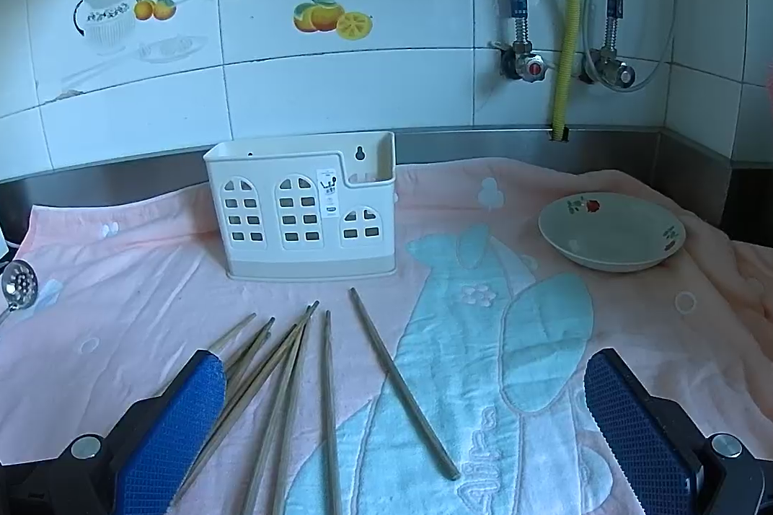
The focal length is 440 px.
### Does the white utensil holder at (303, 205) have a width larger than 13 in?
no

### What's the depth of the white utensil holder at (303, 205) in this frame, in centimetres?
43.4 cm or so.

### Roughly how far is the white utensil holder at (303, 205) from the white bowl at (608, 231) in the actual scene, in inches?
I get 14.6 in.

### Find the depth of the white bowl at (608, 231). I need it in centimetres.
That's 52.0 cm.

